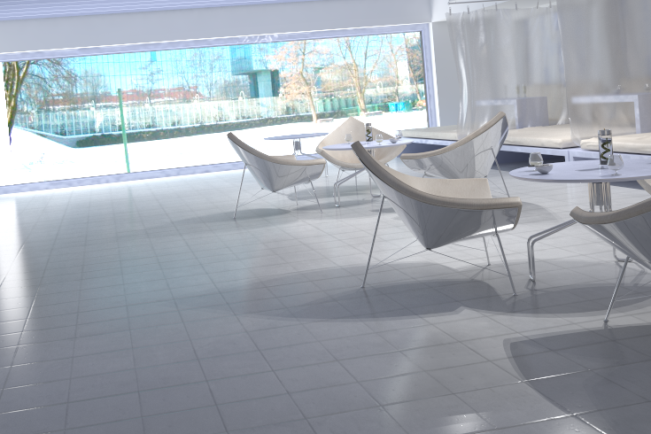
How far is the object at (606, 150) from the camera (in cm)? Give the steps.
Opposite edges: (604, 129), (606, 165)
Physical size: about 17.8 cm
Apparent size = sqrt((606 - 604)^2 + (165 - 129)^2) = 36 px
Focal length: about 790 px
Distance = focal length * physical size / apparent size = 790 * 17.8 / 36 = 390.6 cm
